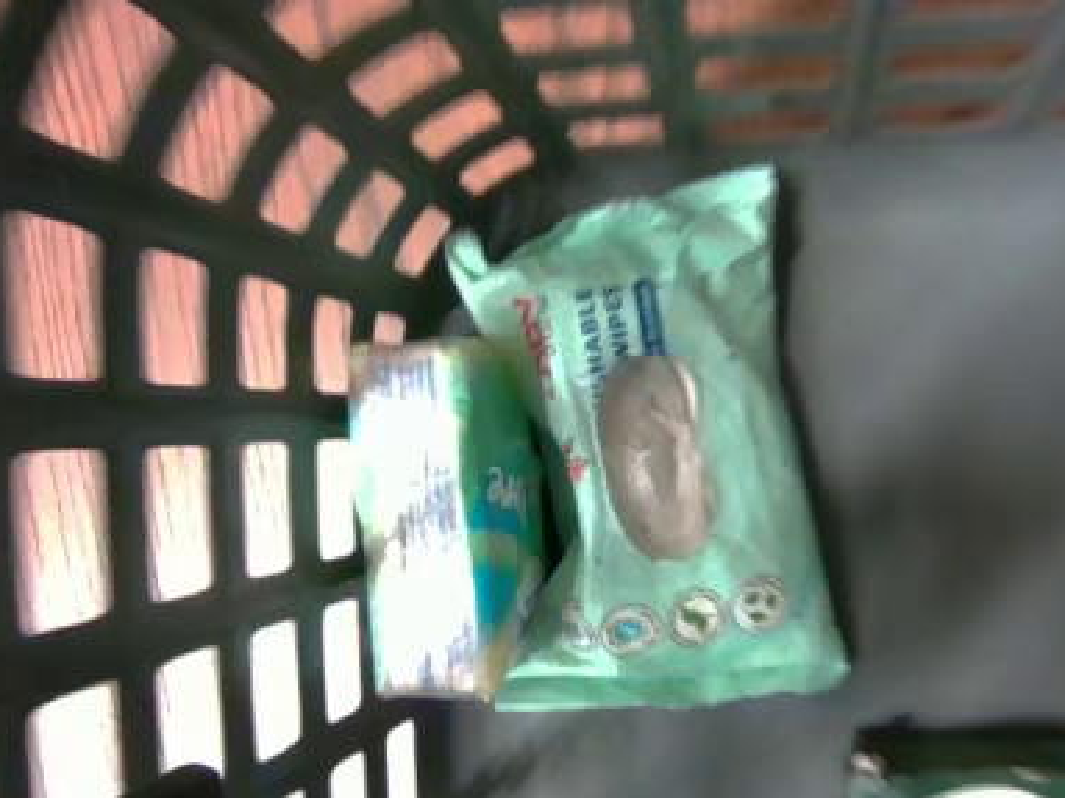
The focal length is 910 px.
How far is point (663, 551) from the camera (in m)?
0.202
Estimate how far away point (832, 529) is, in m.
0.227
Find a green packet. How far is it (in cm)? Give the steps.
Location: (679, 621)
Endpoints: (602, 207), (675, 705)
Apparent span = √((675 − 602)² + (705 − 207)²) = 503 px
True span ≈ 11.7 cm
Distance from the camera = focal length × true span / apparent span = 910 × 11.7 / 503 = 21.2 cm
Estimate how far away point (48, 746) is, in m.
0.126
